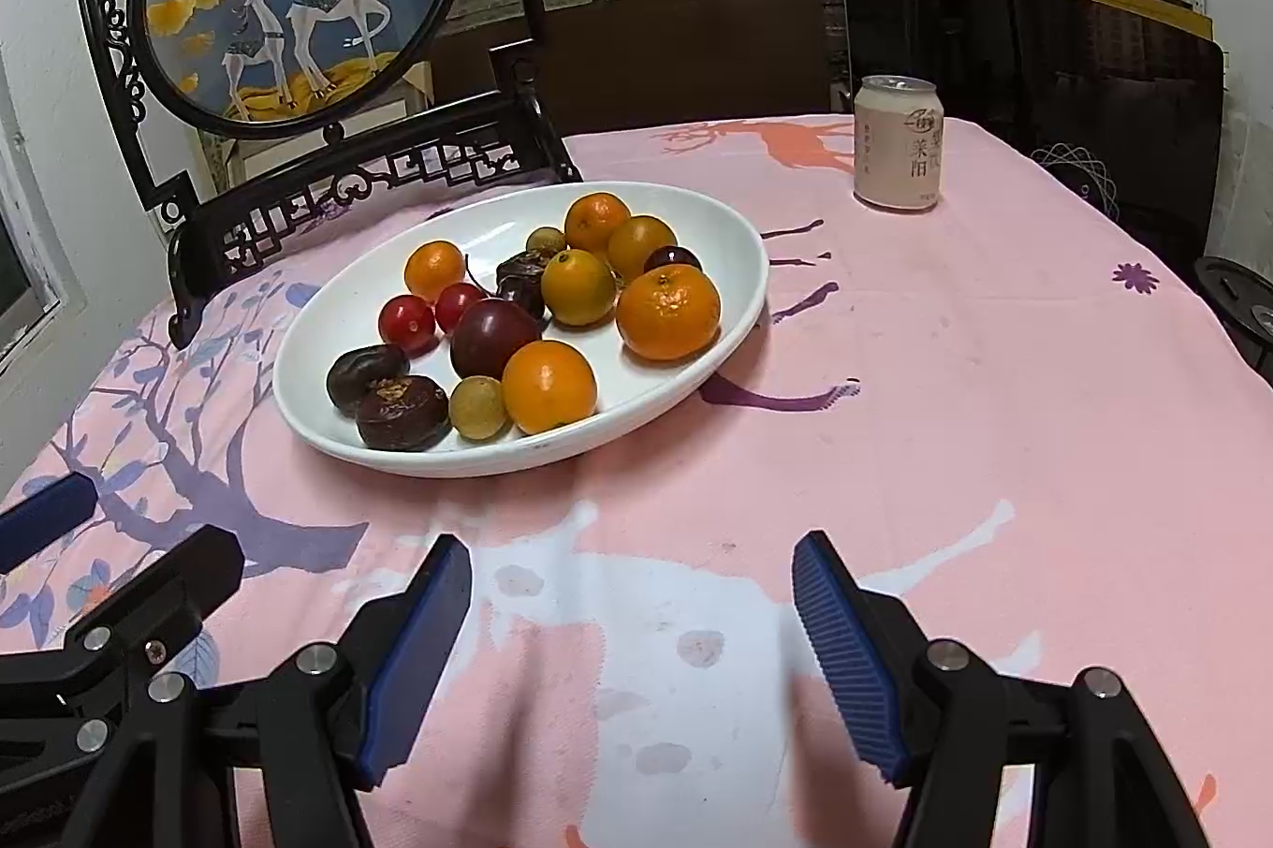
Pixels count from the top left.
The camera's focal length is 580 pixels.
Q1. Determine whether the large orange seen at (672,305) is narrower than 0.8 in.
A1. no

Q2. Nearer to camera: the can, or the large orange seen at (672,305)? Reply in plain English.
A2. For the can versus the large orange seen at (672,305), closer to the camera is the large orange.

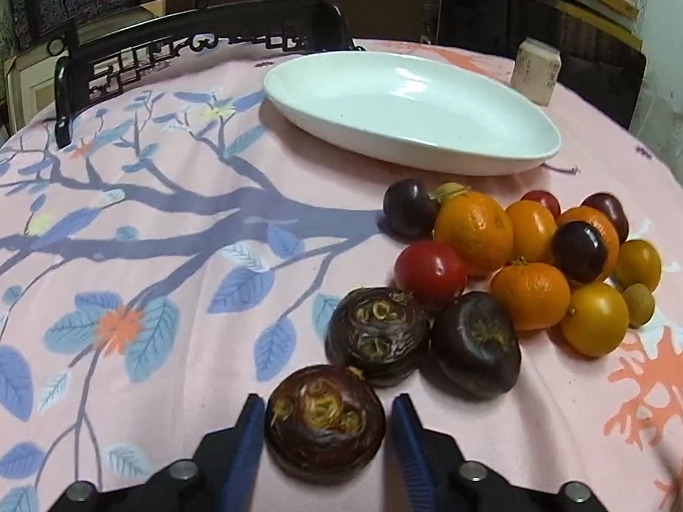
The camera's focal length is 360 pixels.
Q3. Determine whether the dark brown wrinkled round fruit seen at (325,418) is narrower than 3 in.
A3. yes

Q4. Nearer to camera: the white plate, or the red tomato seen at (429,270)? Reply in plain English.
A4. For the white plate versus the red tomato seen at (429,270), closer to the camera is the red tomato.

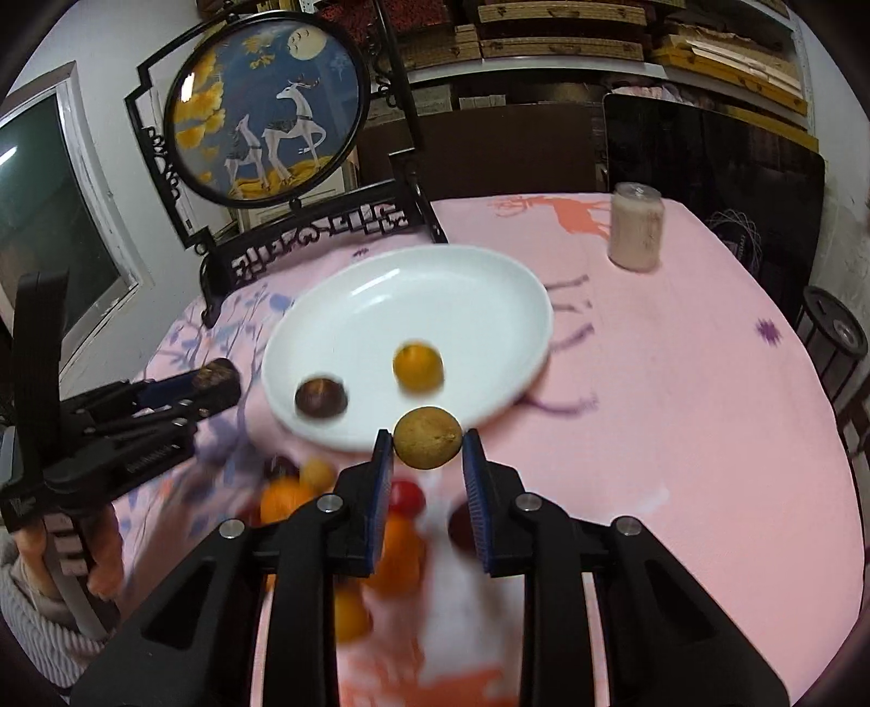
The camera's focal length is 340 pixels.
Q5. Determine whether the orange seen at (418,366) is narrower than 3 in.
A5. yes

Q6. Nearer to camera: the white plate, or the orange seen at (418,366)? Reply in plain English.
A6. For the white plate versus the orange seen at (418,366), closer to the camera is the orange.

